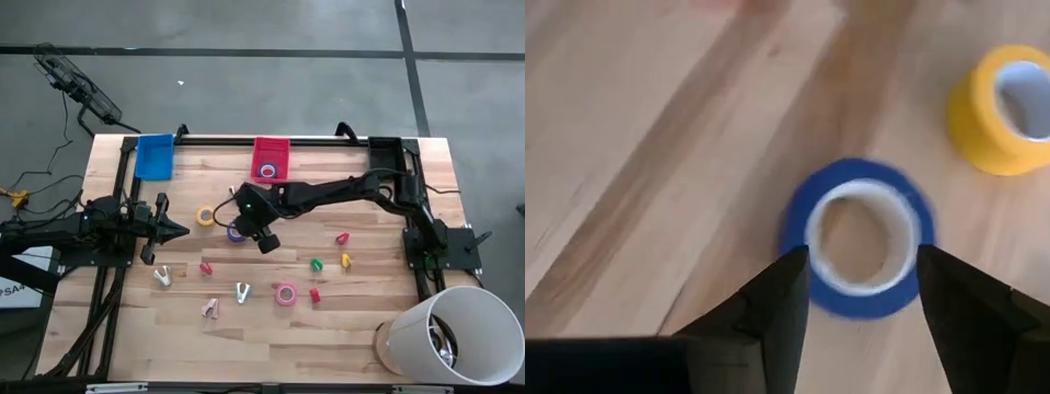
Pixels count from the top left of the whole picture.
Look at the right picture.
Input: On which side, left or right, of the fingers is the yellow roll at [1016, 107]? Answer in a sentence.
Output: Relative to the end effector, the yellow roll at [1016, 107] falls on the right.
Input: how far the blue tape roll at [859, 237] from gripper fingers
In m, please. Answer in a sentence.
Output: The gap from the gripper tips to the blue tape roll at [859, 237] is around 0.048 m.
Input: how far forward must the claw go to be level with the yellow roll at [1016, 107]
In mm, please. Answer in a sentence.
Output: Projected onto the approach axis, the distance from the fingertips to the yellow roll at [1016, 107] comes to 101 mm.
